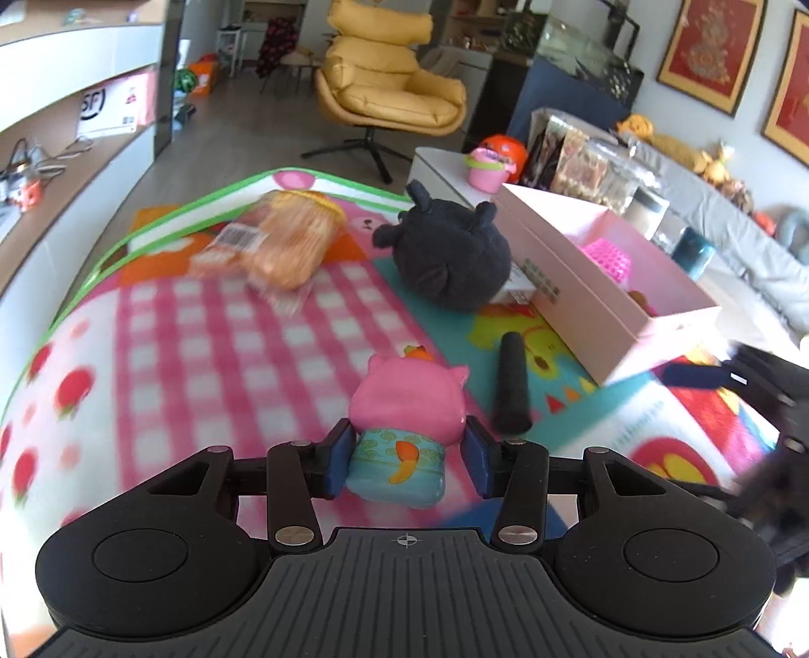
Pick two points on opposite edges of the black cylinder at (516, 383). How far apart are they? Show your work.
Real size: about 2.0 cm
Endpoints: (495, 385), (528, 383)
Apparent size = sqrt((528 - 495)^2 + (385 - 383)^2) = 33 px
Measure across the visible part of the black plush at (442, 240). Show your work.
Real size: about 8.7 cm
Endpoints: (403, 211), (503, 285)
Apparent size = sqrt((503 - 403)^2 + (285 - 211)^2) = 124 px
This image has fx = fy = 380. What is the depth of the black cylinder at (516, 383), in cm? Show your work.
Distance = focal length * real size / apparent size = 380 * 2.0 / 33 = 23.0 cm
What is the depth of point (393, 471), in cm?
11.7
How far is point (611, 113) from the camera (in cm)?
199.7
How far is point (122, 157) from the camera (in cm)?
106.1
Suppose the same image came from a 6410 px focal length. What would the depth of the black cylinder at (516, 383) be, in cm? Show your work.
Distance = focal length * real size / apparent size = 6410 * 2.0 / 33 = 388.5 cm
